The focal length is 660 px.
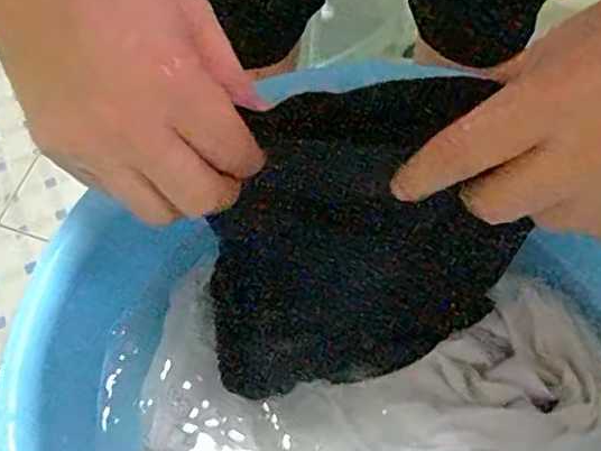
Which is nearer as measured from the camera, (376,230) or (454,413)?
(454,413)

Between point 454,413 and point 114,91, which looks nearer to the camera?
point 114,91

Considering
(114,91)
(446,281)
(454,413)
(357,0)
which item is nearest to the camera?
(114,91)

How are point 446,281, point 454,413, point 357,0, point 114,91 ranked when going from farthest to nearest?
1. point 357,0
2. point 446,281
3. point 454,413
4. point 114,91

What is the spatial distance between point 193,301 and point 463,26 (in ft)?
1.164

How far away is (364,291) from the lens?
439 millimetres

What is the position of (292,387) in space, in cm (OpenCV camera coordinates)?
(-0.6, 10.4, 41.8)

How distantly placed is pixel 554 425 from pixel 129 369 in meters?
0.253

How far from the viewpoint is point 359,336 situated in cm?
42.7

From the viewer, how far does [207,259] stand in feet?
1.455

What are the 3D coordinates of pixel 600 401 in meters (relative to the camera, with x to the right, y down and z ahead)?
(0.166, 0.099, 0.380)

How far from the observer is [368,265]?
44.5cm

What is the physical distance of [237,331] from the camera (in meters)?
0.434

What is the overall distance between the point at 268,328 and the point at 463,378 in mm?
126

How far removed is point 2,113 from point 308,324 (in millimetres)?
925

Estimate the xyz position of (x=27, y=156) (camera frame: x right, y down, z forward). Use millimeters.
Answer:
(-471, -119, 1096)

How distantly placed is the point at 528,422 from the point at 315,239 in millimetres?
172

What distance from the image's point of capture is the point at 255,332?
1.423ft

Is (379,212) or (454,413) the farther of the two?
(379,212)

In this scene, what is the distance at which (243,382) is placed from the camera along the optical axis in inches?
16.57

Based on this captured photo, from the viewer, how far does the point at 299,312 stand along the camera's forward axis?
0.439 meters

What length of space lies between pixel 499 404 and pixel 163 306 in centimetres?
21.5

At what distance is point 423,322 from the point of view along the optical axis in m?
0.420
